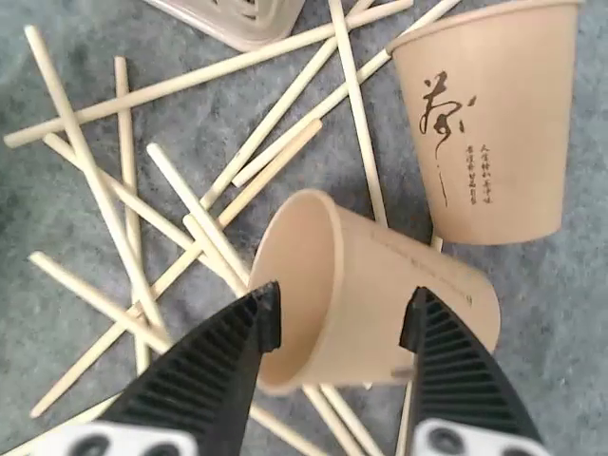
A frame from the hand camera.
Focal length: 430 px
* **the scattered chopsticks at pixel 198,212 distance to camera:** 8 inches
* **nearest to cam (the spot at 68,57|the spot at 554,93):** The spot at 554,93
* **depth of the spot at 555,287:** 9 inches
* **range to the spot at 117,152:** 8 inches
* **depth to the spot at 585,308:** 9 inches
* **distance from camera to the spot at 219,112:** 8 inches
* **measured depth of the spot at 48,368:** 8 inches
